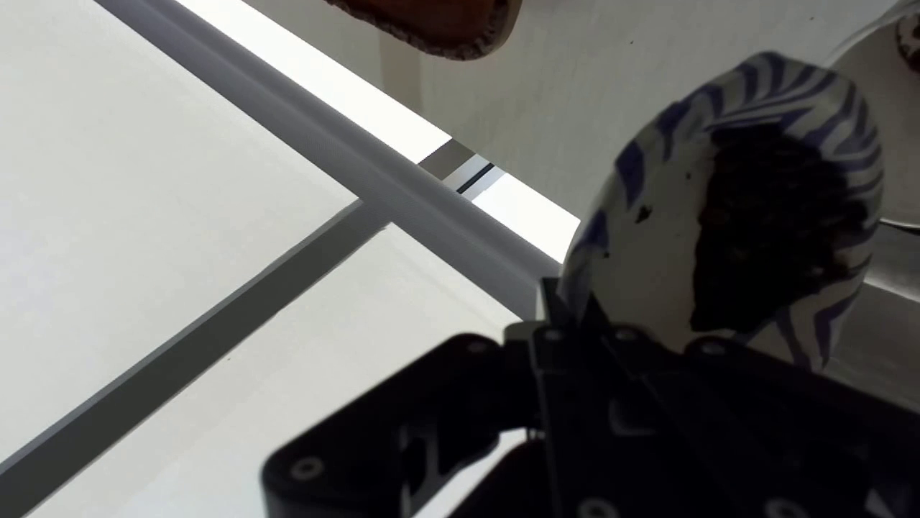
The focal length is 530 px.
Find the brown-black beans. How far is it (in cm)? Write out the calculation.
Location: (775, 229)
Endpoints: (699, 224), (868, 237)
Span in the image = sqrt((868 - 699)**2 + (237 - 224)**2) = 169 px
Physical span ~ 5.4 cm
Depth = focal length * physical span / span in the image = 530 * 5.4 / 169 = 16.9 cm
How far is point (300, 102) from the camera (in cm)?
72.9
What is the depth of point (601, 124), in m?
0.429
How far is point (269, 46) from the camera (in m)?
0.768
